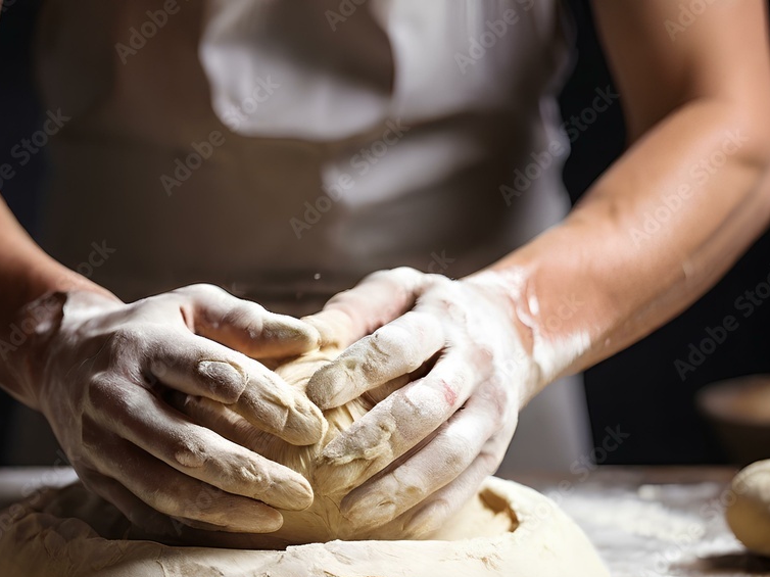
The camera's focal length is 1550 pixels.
> Determine the distance from point (x=173, y=227) to the ball of dough seen at (x=300, y=462). Answer in a sentence.
I'd say 32.8 centimetres.
> Report the depth value at the ball of dough seen at (x=300, y=462). Tell me briefly.
Approximately 73.4 centimetres.
> Need depth of point (x=624, y=18) from the camera. Answer in a sentence.
Its depth is about 97.8 centimetres.
> How far off is point (x=357, y=41) from point (x=229, y=101)? Tell me briefly.
9.0 centimetres
> I want to know how far point (x=229, y=101) is from the camera. Answer in a sentence.
Point (x=229, y=101) sits about 98.3 centimetres away.
> Compute the depth of point (x=173, y=227) in camera coordinates. Tell me briefly.
Somewhere near 102.0 centimetres.
